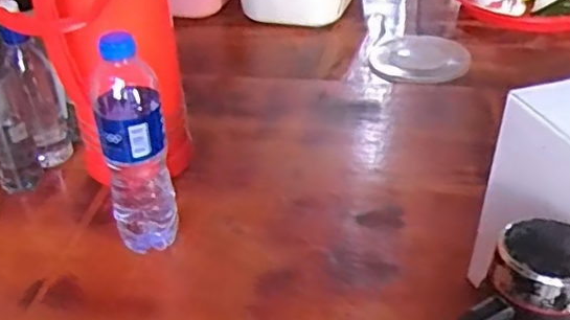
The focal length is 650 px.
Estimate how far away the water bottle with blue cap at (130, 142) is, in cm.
64.2
